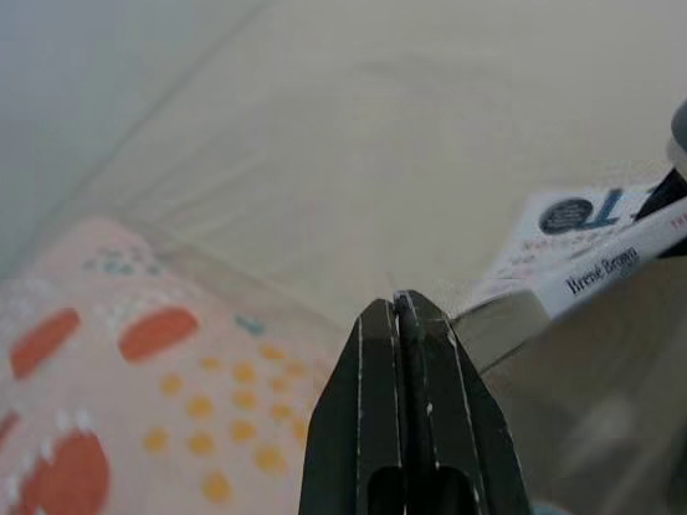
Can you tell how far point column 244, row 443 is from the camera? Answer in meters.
0.255
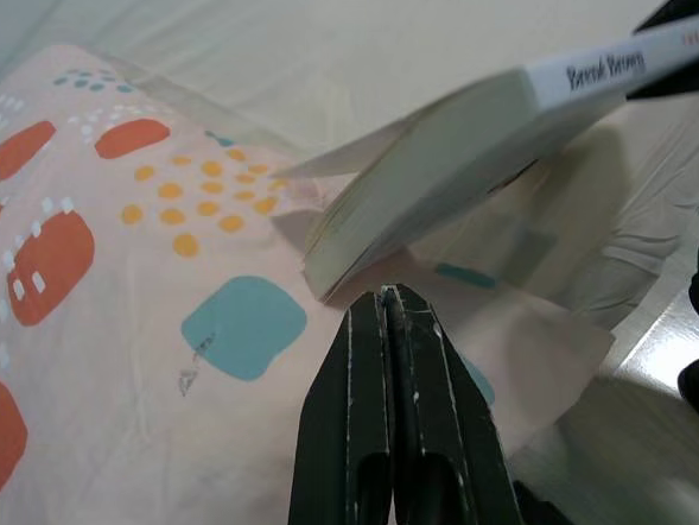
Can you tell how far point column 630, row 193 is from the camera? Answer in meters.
0.335
